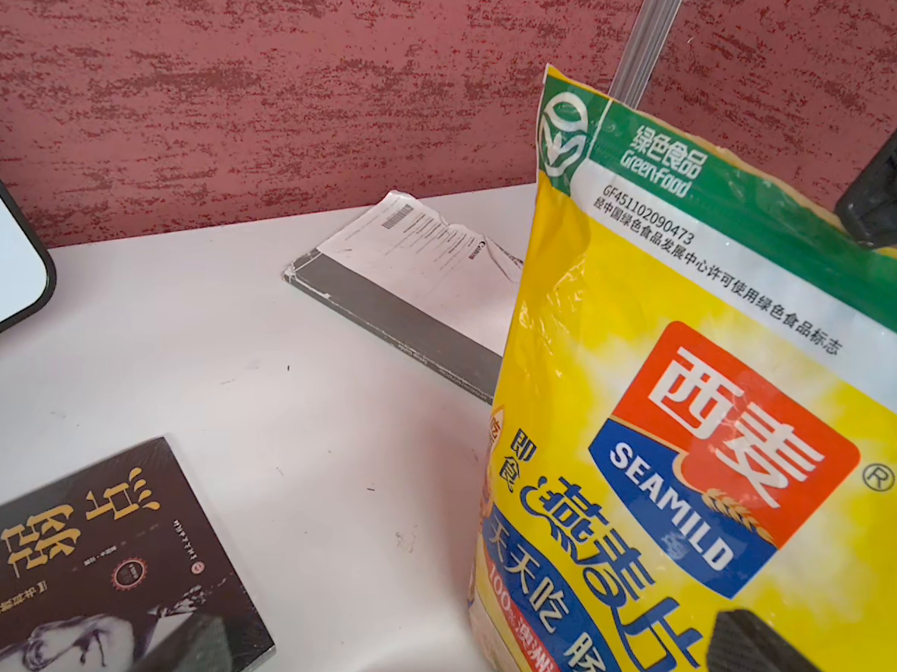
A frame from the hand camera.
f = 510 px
Should the TCP slide left or right to align with the oat bag at pixel (850, 526)?
=> right
If the end effector travels 3 centimetres straight along where it's pointed, does it stop short of the oat bag at pixel (850, 526)? Reply YES or NO.
=> YES
